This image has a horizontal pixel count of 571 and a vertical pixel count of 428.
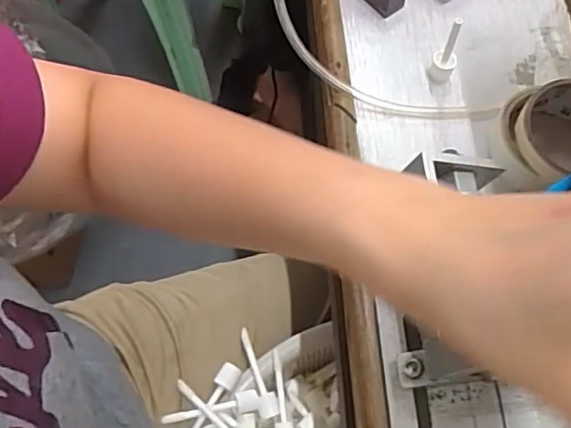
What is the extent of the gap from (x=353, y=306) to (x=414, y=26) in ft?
0.849

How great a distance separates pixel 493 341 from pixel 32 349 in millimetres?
187

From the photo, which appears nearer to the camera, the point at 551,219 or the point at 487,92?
the point at 551,219

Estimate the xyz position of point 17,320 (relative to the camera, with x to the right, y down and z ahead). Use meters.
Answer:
(-0.110, 0.044, 0.250)

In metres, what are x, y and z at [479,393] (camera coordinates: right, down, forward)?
(0.116, 0.105, 0.330)

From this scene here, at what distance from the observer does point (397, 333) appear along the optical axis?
14.14 inches

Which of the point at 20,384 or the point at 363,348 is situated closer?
the point at 20,384

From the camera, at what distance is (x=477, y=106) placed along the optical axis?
17.84 inches

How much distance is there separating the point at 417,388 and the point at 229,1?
137.1 centimetres

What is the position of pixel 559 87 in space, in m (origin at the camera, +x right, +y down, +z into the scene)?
(0.206, -0.095, 0.405)

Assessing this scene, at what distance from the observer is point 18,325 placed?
24.8 centimetres

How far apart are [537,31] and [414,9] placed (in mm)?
111

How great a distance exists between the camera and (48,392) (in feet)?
0.805

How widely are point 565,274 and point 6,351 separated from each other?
208mm

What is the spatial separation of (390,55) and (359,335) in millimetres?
242

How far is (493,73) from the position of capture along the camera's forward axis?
1.529 ft

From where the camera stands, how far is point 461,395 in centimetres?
33.3

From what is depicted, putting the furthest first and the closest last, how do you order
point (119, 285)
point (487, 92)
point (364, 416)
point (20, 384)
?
point (119, 285), point (487, 92), point (364, 416), point (20, 384)

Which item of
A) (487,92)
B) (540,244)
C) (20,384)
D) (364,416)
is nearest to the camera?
(540,244)

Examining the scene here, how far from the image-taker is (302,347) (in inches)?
21.61

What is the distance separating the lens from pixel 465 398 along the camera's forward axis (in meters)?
0.332

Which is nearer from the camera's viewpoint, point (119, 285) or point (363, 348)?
point (363, 348)

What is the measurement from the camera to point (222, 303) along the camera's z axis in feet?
1.805
